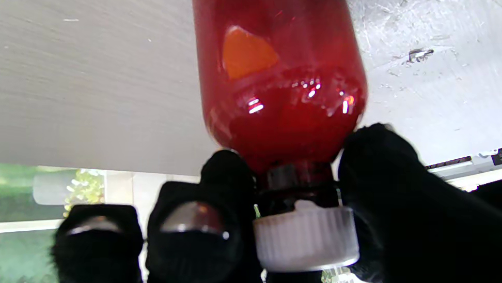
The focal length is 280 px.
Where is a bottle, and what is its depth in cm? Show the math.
Position in the image: (284, 89)
Edges: (212, 135), (357, 122)
Size in pixels = sqrt((357 - 212)^2 + (135 - 122)^2) = 146 px
True size ≈ 4.8 cm
Depth = focal length * true size / size in pixels = 280 * 4.8 / 146 = 9.2 cm
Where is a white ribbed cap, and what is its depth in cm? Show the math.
Position in the image: (304, 237)
Edges: (256, 241), (354, 229)
Size in pixels = sqrt((354 - 256)^2 + (241 - 229)^2) = 99 px
True size ≈ 2.9 cm
Depth = focal length * true size / size in pixels = 280 * 2.9 / 99 = 8.2 cm
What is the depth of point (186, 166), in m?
0.482
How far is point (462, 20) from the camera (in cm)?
20.0
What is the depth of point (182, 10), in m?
0.159
